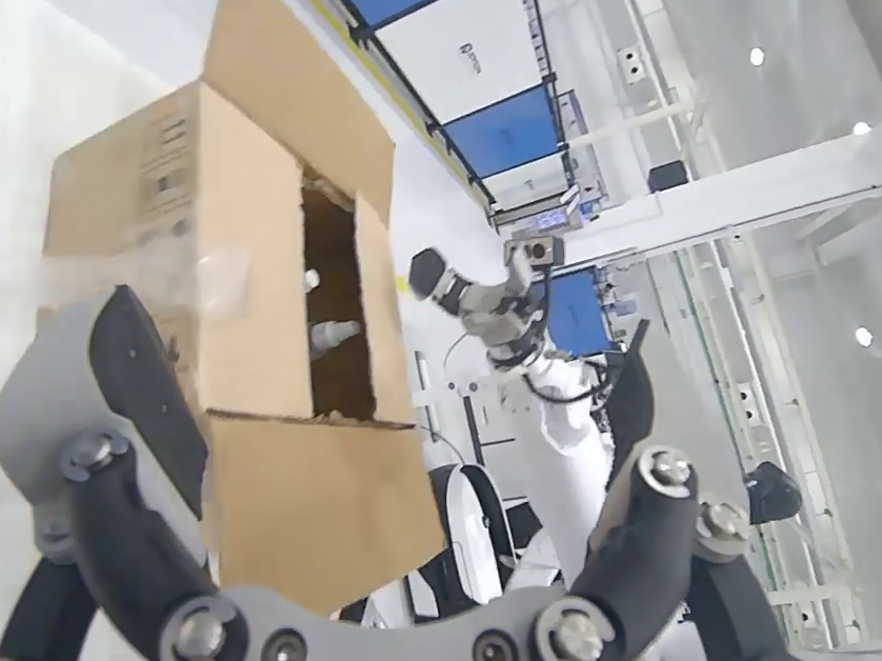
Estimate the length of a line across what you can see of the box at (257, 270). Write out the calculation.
Physical span ≈ 41.9 cm
Edge pixels: (165, 98), (415, 566)
Span in the image = √((415 − 165)² + (566 − 98)²) = 531 px
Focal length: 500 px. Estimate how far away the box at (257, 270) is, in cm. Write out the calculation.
Distance from the camera = focal length × physical span / span in the image = 500 × 41.9 / 531 = 39.5 cm
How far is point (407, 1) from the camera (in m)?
2.988
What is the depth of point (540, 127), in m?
4.883
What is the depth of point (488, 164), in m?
5.441
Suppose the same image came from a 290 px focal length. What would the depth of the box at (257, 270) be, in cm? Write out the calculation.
Distance from the camera = focal length × physical span / span in the image = 290 × 41.9 / 531 = 22.9 cm
